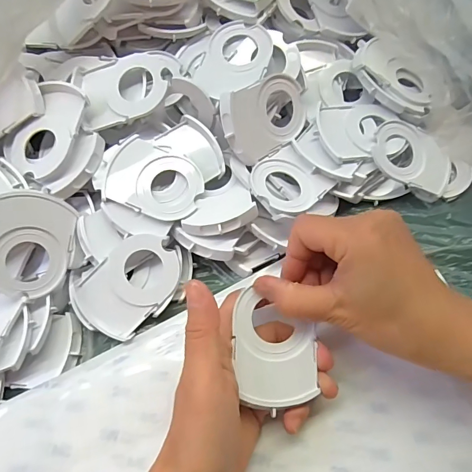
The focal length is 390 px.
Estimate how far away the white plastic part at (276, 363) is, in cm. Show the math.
Edge pixels: (251, 286), (260, 409)
Physical size ≈ 7.7 cm
Size in the image = sqrt((260 - 251)^2 + (409 - 286)^2) = 123 px
Depth = focal length * physical size / size in the image = 390 * 7.7 / 123 = 24.4 cm
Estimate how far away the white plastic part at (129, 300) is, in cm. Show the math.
Edge pixels: (92, 326), (174, 249)
Physical size ≈ 8.6 cm
Size in the image = sqrt((174 - 92)^2 + (326 - 249)^2) = 112 px
Depth = focal length * physical size / size in the image = 390 * 8.6 / 112 = 29.9 cm
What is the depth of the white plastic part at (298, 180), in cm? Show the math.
Edge pixels: (261, 160), (310, 208)
Physical size ≈ 5.4 cm
Size in the image = sqrt((310 - 261)^2 + (208 - 160)^2) = 69 px
Depth = focal length * physical size / size in the image = 390 * 5.4 / 69 = 30.5 cm
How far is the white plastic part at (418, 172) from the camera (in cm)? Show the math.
Edge pixels: (376, 132), (448, 182)
Physical size ≈ 7.5 cm
Size in the image = sqrt((448 - 376)^2 + (182 - 132)^2) = 88 px
Depth = focal length * physical size / size in the image = 390 * 7.5 / 88 = 33.2 cm
